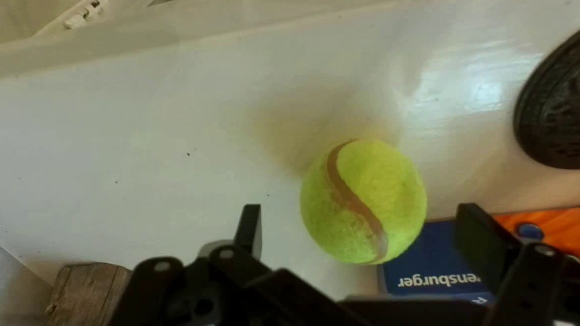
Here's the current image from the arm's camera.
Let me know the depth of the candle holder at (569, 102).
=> I'd estimate 16.6 centimetres.
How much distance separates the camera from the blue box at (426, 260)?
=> I'd estimate 21.7 centimetres.
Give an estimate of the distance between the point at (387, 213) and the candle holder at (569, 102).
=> I get 10.0 centimetres.
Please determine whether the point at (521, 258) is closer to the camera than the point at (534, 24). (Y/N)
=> Y
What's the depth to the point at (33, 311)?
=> Somewhere near 30.3 centimetres.
